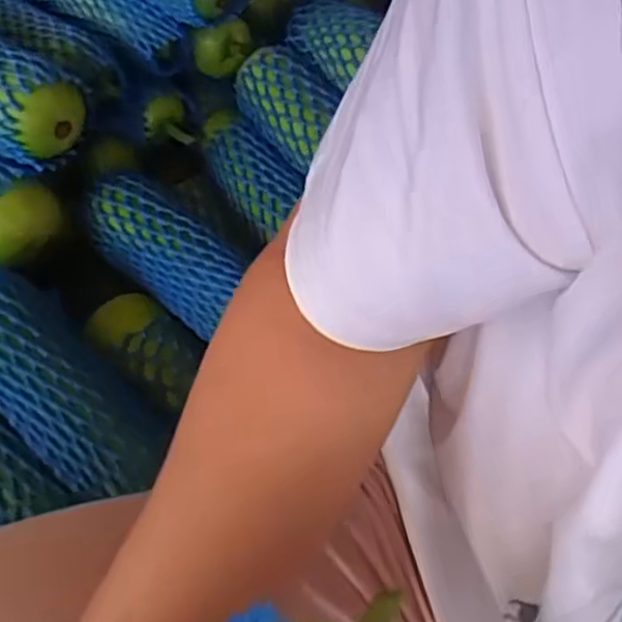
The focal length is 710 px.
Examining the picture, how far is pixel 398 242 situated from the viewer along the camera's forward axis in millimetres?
219

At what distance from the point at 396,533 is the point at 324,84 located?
1.228ft

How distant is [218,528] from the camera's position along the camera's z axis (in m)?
0.265

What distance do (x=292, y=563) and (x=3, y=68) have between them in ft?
1.402

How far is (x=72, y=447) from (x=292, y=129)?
0.297 meters

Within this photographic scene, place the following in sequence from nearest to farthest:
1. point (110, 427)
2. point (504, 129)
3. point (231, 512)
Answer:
point (504, 129)
point (231, 512)
point (110, 427)

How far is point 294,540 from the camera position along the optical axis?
0.278m

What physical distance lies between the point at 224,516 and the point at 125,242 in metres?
0.339

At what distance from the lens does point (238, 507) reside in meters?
0.267

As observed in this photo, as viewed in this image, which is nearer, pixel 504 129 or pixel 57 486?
pixel 504 129

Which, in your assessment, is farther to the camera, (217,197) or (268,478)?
(217,197)

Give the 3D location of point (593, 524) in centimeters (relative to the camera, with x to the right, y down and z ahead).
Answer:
(7.9, 5.9, 20.6)

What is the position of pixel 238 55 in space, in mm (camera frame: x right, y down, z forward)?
(-68, -240, 654)

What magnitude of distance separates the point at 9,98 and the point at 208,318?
0.219 metres

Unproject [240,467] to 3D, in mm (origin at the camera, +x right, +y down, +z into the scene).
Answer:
(-26, 57, 269)

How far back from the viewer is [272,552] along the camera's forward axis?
272 mm

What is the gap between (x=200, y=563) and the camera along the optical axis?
261 millimetres

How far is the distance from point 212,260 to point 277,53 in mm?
215

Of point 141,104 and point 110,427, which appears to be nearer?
point 110,427

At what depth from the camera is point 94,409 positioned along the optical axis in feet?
1.568

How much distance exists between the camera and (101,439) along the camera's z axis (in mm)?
474

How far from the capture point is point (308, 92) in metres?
0.590

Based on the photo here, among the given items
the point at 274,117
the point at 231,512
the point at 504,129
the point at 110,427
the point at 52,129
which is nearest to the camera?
the point at 504,129
